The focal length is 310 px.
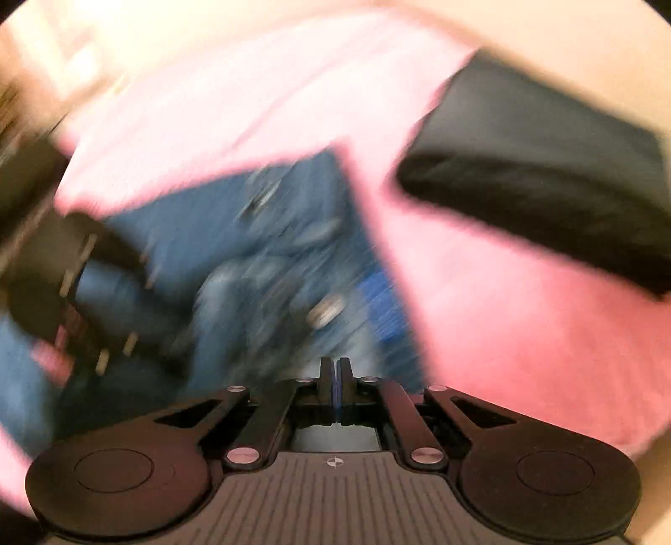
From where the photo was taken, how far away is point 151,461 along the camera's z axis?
0.155ft

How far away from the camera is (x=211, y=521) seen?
0.04 metres

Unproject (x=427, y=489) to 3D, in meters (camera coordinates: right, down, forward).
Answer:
(0.018, 0.037, 0.046)

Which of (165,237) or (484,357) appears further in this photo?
(165,237)

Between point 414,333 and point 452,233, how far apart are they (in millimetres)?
106

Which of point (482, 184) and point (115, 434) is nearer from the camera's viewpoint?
point (115, 434)

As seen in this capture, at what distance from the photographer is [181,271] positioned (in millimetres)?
314

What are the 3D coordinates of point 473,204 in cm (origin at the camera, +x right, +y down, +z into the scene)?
(13.2, -8.0, 25.3)

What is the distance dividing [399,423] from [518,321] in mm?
213

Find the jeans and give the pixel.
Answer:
(201, 234)

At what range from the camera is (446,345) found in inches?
9.19

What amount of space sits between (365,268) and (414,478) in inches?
9.19

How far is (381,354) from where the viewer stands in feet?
0.78

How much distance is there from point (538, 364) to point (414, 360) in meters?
0.11

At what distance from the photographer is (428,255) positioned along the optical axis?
272 mm

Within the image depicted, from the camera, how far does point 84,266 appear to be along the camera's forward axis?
17.1cm

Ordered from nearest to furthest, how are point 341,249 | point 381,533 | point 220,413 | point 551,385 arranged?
1. point 381,533
2. point 220,413
3. point 551,385
4. point 341,249

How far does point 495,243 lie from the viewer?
0.25m
